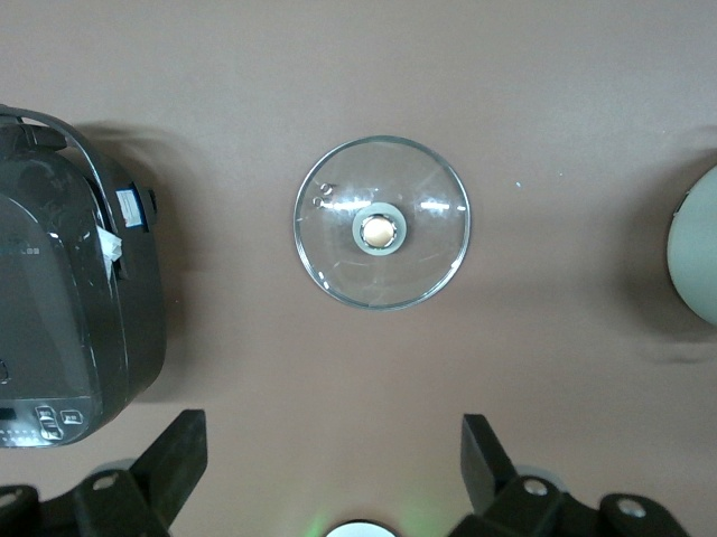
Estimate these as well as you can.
* **camera-to-lid seen at (382, 213) distance:** 558 mm
* **width of the lid seen at (382, 213) in scene:** 240 mm
